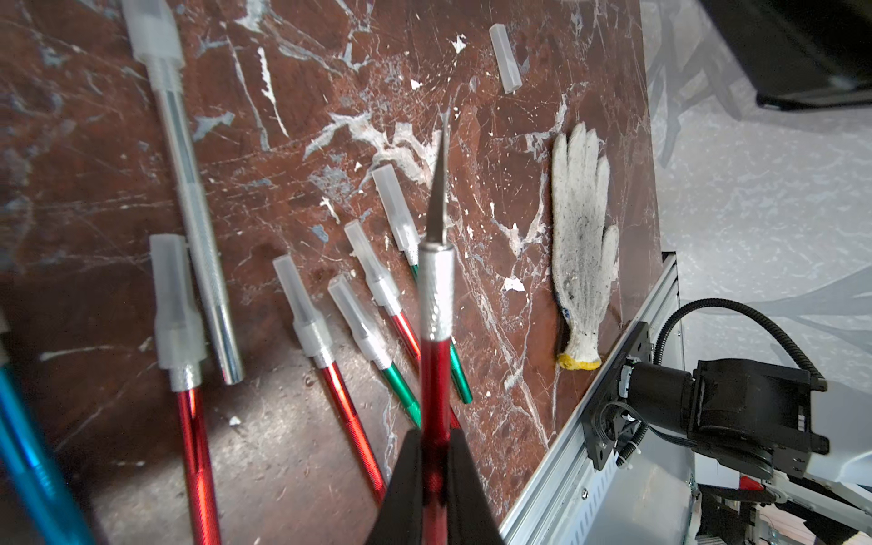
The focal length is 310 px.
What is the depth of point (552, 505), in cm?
27.7
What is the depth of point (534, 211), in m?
0.254
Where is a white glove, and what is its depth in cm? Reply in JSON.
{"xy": [586, 248], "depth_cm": 30.6}
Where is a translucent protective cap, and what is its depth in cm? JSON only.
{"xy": [368, 335], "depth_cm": 14.4}
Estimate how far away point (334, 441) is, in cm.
14.4
